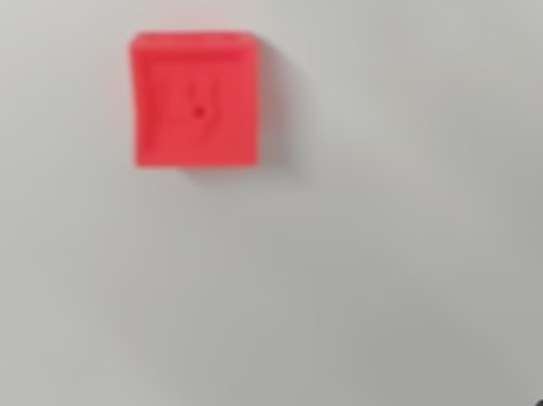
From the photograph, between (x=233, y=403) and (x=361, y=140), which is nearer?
(x=361, y=140)

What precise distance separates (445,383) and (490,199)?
103 mm

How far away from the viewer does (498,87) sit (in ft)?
1.363

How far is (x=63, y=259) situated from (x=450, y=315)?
0.203 metres

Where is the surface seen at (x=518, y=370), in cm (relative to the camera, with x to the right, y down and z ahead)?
(13.1, 8.9, 45.9)

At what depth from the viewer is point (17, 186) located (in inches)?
16.22

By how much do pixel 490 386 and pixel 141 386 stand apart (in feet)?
0.611

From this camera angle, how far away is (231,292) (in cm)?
43.6

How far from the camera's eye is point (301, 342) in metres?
0.446

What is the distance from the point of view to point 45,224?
0.419 m

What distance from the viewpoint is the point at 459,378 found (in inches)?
18.03

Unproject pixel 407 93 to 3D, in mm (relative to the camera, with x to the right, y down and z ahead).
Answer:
(66, -53, 413)

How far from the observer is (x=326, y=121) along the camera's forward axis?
0.414 metres

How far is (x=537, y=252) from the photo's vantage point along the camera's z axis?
1.447 ft

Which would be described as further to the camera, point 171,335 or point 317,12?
point 171,335

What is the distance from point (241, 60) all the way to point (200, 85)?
0.021 m

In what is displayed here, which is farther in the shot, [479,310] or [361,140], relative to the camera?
[479,310]

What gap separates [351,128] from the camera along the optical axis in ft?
1.365

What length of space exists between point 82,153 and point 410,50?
167mm

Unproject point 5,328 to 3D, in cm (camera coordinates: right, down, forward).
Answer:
(-13.9, 6.6, 43.3)

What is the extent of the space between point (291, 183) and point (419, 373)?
127 mm
